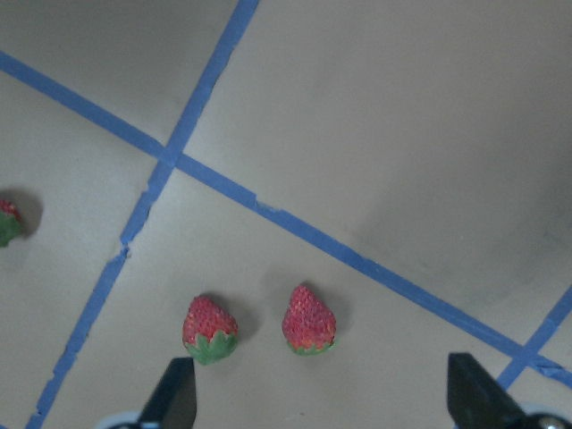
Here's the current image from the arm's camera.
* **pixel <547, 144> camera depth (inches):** 8.7
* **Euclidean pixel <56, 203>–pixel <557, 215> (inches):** 11.3
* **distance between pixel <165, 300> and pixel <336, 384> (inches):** 4.7
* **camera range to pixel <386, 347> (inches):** 10.1
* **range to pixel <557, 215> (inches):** 9.1
